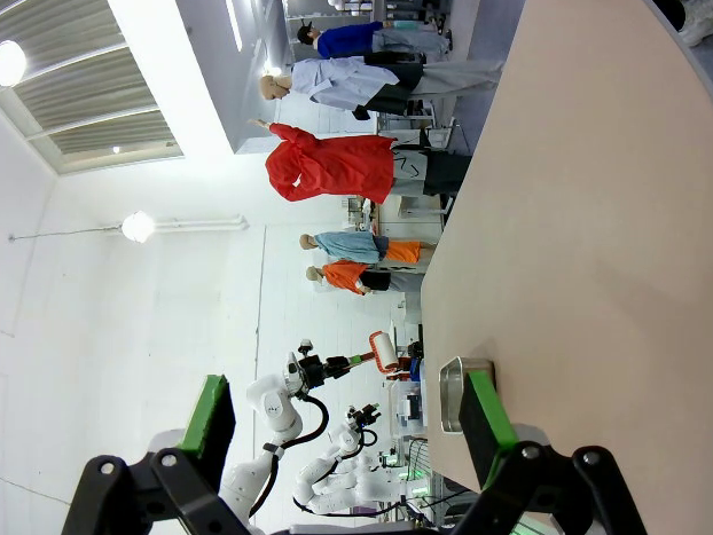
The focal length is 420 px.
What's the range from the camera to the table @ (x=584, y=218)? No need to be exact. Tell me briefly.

About 0.4 m from the camera.

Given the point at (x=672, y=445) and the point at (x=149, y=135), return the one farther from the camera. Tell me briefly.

The point at (x=149, y=135), by depth.

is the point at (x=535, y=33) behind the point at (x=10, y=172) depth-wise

No

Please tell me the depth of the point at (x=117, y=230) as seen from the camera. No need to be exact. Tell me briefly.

5.0 m from the camera.

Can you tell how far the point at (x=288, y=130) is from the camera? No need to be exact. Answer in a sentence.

I'd say 2.7 m.

